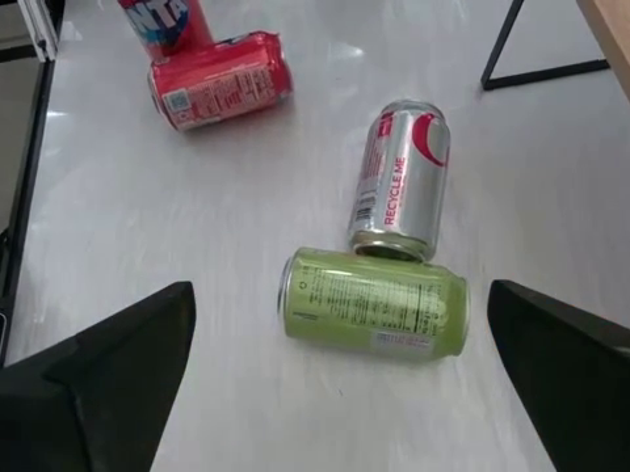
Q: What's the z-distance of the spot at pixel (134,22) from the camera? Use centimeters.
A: From the viewpoint of this photo, the spot at pixel (134,22) is 36 centimetres away.
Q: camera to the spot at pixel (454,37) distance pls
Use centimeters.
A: The camera sees the spot at pixel (454,37) at a depth of 43 centimetres.
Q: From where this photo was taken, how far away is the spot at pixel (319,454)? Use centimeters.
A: The spot at pixel (319,454) has a depth from the camera of 30 centimetres.
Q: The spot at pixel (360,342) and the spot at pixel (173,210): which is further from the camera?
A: Ranking the spot at pixel (360,342) and the spot at pixel (173,210) by depth, the farther comes out as the spot at pixel (173,210).
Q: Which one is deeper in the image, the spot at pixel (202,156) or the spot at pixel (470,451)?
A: Between the spot at pixel (202,156) and the spot at pixel (470,451), the one that lies farther from the camera is the spot at pixel (202,156).
